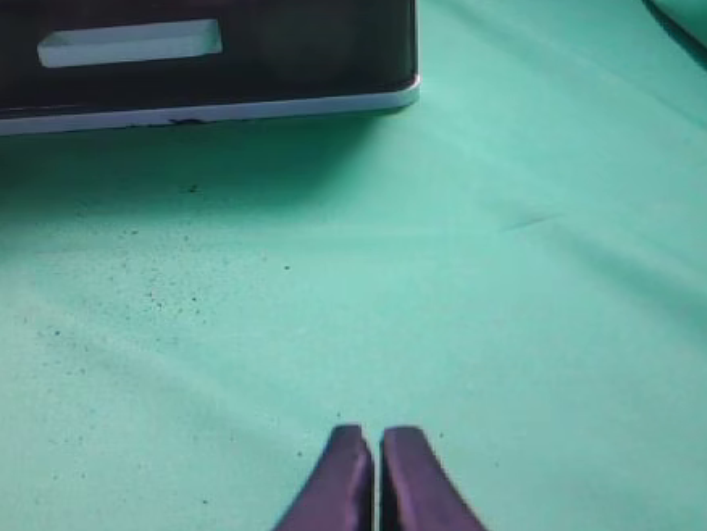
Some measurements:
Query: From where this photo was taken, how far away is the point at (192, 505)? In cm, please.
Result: It's 28.1 centimeters away.
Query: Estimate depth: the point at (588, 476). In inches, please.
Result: 10.7 inches or so.
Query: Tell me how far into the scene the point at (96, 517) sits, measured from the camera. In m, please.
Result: That's 0.282 meters.
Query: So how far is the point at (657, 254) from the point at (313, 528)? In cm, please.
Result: Estimated: 31.0 centimeters.
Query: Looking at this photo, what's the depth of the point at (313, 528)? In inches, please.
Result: Its depth is about 3.4 inches.
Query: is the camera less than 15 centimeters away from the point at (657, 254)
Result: No.
